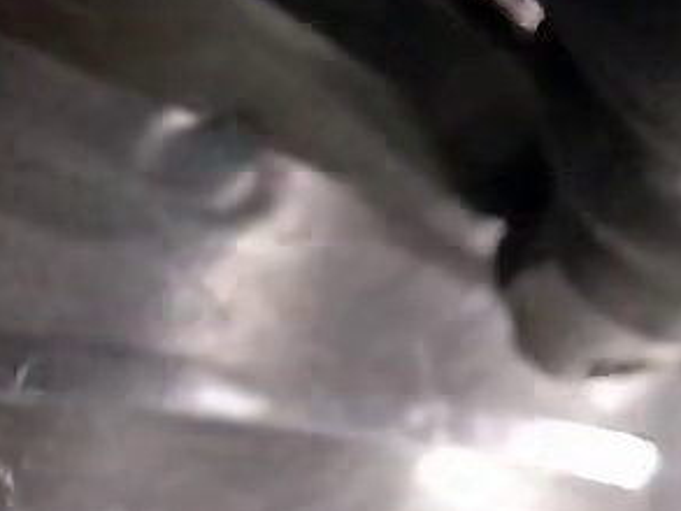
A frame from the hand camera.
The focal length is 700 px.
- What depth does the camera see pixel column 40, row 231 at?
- 11 cm
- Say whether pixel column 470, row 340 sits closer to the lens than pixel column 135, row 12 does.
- no
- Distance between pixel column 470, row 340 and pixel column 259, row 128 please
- 5 cm
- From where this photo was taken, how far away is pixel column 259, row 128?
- 11 cm
